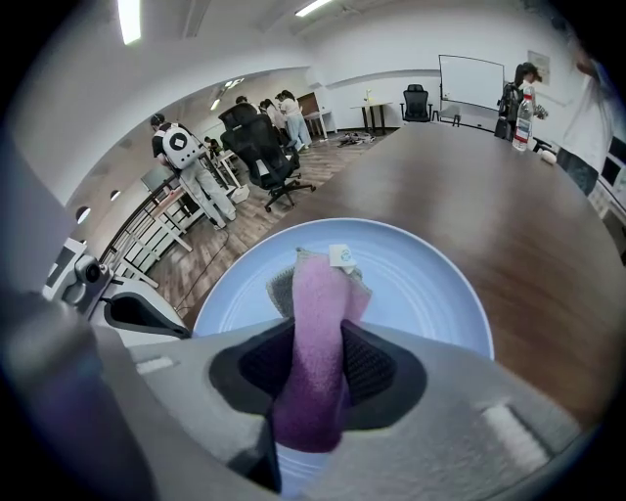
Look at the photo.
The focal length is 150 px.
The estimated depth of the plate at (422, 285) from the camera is 11.1 cm.
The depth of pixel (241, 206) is 222.0 cm.
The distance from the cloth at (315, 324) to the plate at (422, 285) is 9.7 cm.
